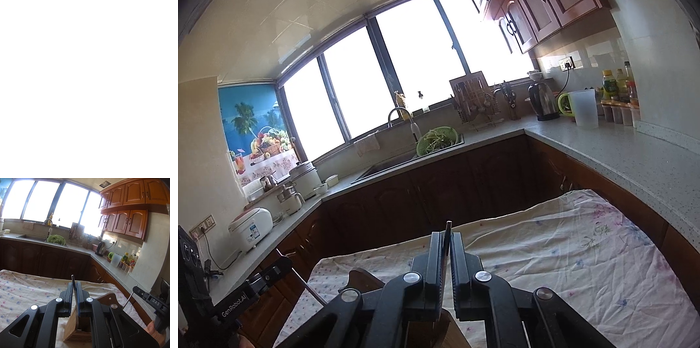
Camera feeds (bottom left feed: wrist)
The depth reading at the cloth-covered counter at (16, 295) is 8.4 inches.
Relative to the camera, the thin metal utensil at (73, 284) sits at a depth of 4.8 inches.
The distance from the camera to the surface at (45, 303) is 10.2 inches.
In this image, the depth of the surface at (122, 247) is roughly 52.3 inches.
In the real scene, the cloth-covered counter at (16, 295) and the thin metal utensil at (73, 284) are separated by 11.3 inches, point to point.
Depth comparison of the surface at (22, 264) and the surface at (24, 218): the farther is the surface at (24, 218).
